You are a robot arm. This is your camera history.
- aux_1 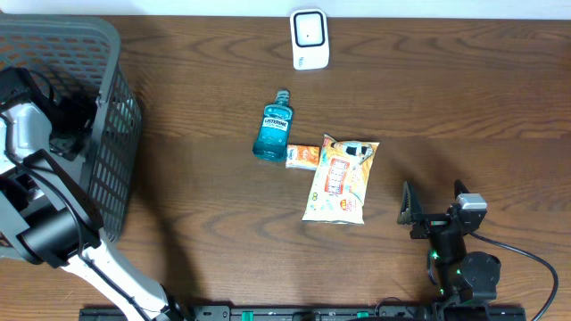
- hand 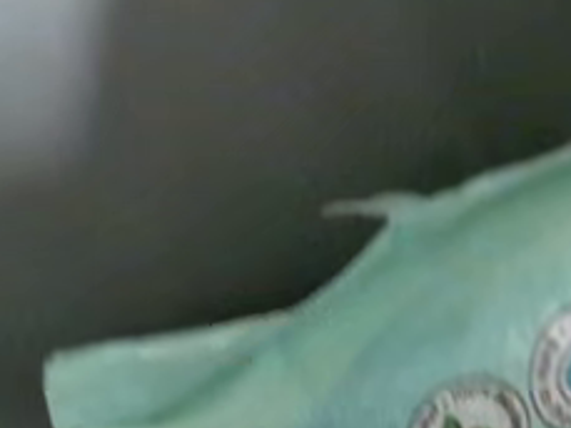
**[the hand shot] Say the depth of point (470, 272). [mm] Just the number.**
86

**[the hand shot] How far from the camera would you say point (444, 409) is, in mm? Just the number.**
84

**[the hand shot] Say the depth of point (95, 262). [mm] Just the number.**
96

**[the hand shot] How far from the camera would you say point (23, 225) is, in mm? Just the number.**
92

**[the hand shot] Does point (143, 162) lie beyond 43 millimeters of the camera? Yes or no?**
yes

